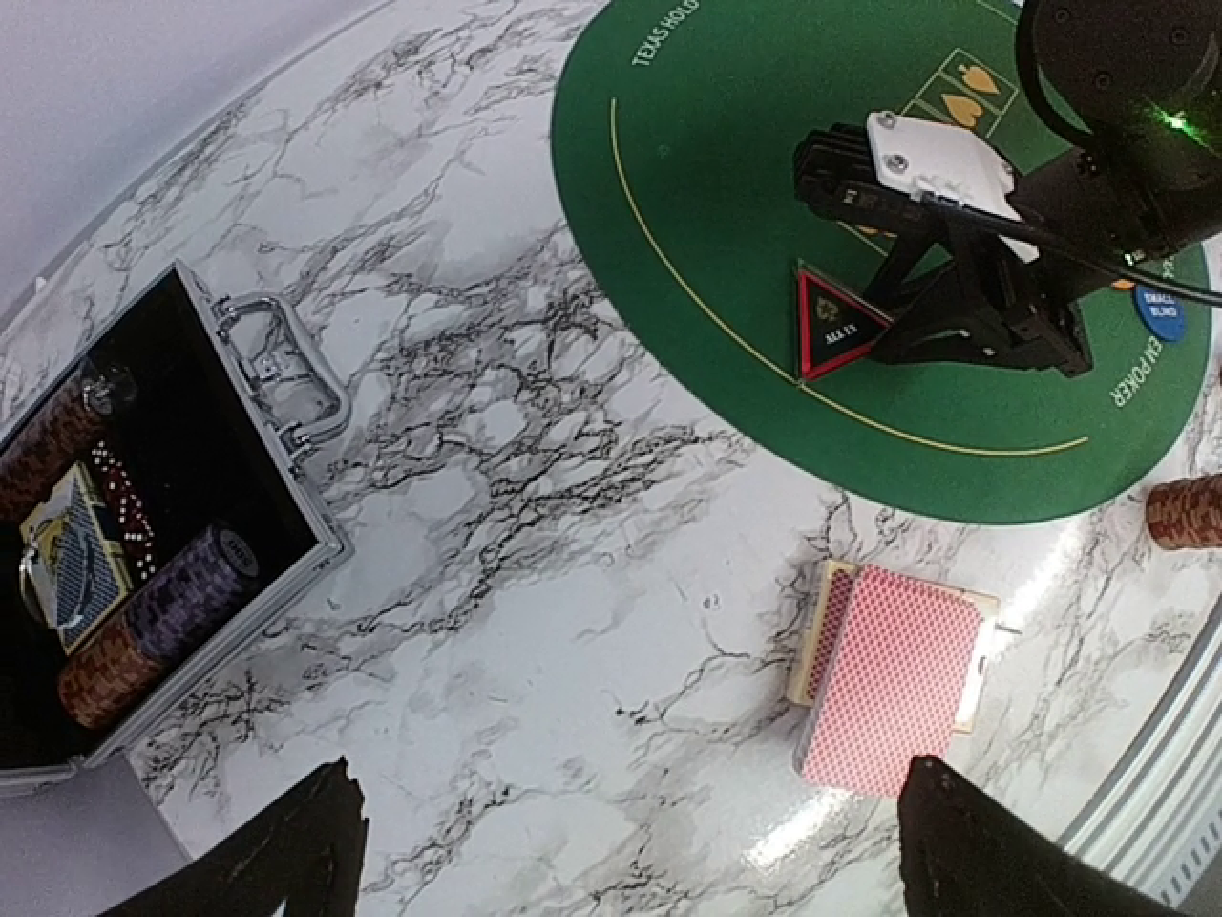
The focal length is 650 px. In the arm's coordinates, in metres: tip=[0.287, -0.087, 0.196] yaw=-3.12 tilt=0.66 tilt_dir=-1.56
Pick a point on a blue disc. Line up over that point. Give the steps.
Blue disc: at (1159, 310)
Spot straight below the gripper: (627, 686)
Gap right in the picture ≈ 0.355 m
Gap up in the picture ≈ 0.198 m
Picture right, in the arm's axes = (cos(yaw), sin(yaw)) = (cos(-3.12), sin(-3.12)) = (-1.000, -0.022)
Picture up, in the arm's axes = (-sin(yaw), cos(yaw)) = (0.022, -1.000)
Move = gap right × picture right + gap up × picture up = 0.355 × (-1.000, -0.022) + 0.198 × (0.022, -1.000) = (-0.351, -0.206) m
Goal = tip + move = (0.287, -0.087) + (-0.351, -0.206) = (-0.064, -0.293) m
Length of the move = √((-0.351)² + (-0.206)²) = 0.407 m
Lined up before moving (within 0.02 m)? 0.407 ≥ 0.02, so no
